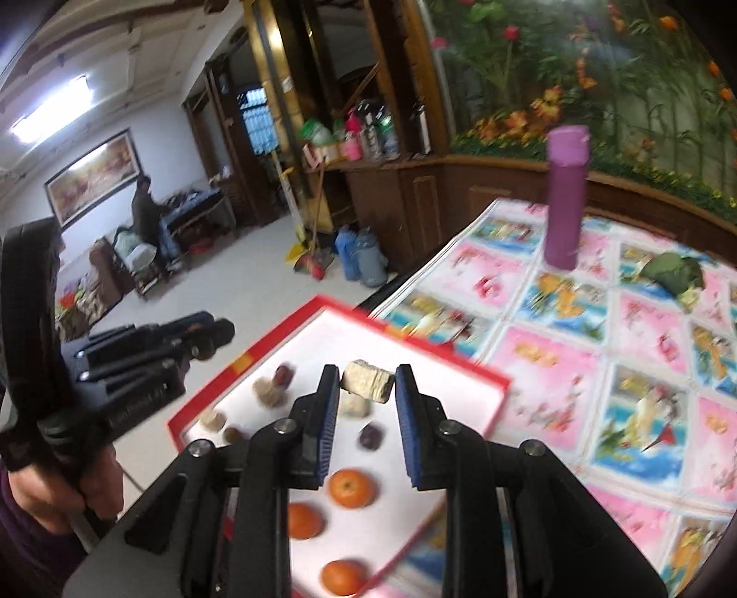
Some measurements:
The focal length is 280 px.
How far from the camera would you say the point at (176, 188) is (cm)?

372.4 cm

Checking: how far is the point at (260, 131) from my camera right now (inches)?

173.5 in

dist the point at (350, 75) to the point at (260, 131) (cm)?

203.3 cm

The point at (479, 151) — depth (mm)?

1172 mm

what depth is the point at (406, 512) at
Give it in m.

0.176 m

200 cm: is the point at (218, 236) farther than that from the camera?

yes

